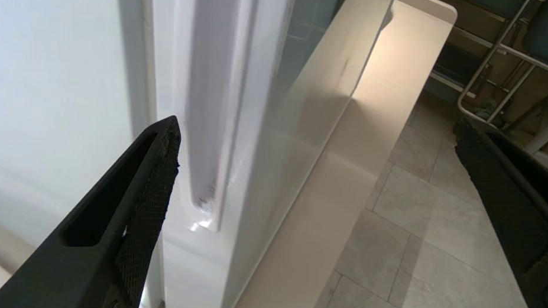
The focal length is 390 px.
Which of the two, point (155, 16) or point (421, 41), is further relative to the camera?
point (421, 41)

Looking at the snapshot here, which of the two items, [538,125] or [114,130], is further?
[538,125]

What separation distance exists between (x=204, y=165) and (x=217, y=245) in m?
0.056

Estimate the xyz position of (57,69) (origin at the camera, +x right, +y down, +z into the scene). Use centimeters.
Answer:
(-7.7, -3.0, 13.8)

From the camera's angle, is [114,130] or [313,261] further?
[313,261]

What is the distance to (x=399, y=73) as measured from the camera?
24.90 inches

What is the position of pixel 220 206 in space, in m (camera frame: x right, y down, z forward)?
(-0.022, 0.021, 0.160)

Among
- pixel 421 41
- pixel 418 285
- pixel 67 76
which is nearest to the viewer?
pixel 67 76

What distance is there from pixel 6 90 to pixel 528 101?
190.6cm

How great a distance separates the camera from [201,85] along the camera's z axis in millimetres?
114

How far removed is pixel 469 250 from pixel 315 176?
134.0cm

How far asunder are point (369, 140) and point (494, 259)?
132.7cm

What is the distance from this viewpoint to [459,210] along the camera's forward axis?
1.619 m

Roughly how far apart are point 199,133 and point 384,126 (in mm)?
437

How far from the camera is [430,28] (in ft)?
2.549

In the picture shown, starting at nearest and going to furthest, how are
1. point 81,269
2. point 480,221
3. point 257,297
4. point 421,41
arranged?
point 81,269
point 257,297
point 421,41
point 480,221

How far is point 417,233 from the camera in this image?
149.8cm

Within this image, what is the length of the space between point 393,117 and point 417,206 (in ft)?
3.745

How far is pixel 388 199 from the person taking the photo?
5.149 feet

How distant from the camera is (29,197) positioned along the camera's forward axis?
237mm

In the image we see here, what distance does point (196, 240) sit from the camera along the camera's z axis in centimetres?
18.8

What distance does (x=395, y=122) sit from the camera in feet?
1.770

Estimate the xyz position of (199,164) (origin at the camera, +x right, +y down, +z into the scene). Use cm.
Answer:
(-2.7, 0.4, 14.2)
